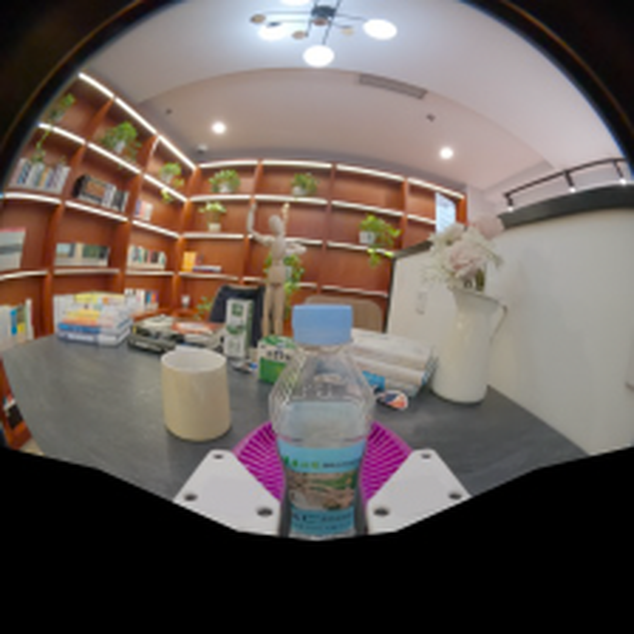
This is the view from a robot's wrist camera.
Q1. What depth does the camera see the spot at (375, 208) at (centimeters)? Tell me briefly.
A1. The camera is separated from the spot at (375, 208) by 231.5 cm.

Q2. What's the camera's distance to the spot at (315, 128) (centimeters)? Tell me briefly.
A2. The spot at (315, 128) appears at a camera distance of 180.9 cm.

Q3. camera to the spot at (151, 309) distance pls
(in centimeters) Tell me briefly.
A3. Looking through the camera, the spot at (151, 309) is about 211.1 cm away.

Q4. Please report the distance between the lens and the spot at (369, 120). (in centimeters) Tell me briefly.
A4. The distance from the camera to the spot at (369, 120) is 158.6 cm.

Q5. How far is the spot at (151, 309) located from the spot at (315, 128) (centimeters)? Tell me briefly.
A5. The estimated distance from the spot at (315, 128) to the spot at (151, 309) is 239.7 cm.

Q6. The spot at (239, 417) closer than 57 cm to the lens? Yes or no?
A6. yes

